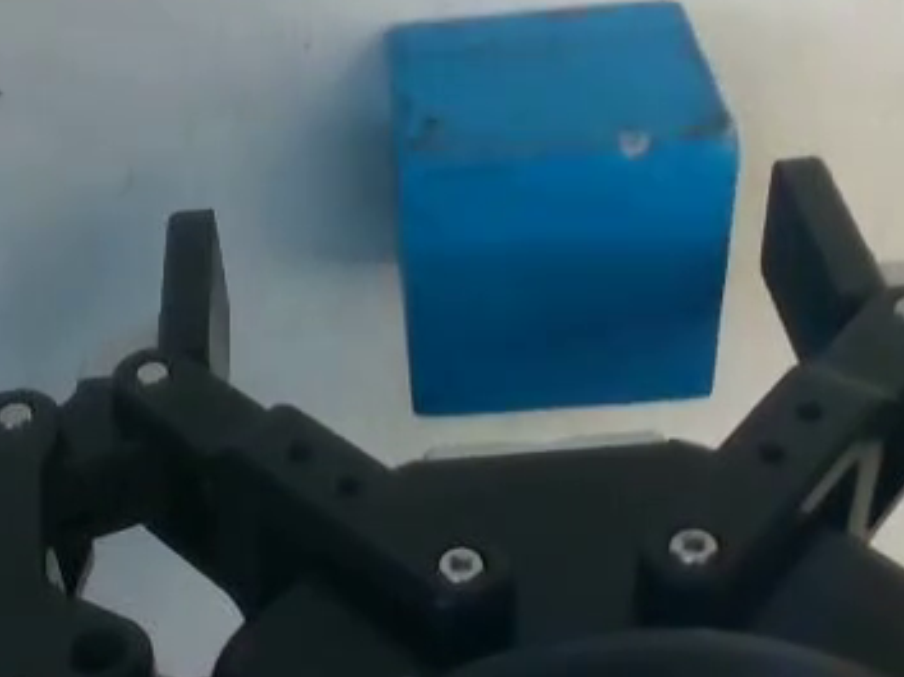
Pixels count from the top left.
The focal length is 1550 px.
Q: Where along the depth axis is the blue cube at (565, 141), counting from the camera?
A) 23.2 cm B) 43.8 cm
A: A
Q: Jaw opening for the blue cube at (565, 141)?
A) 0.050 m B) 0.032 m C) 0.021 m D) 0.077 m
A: A
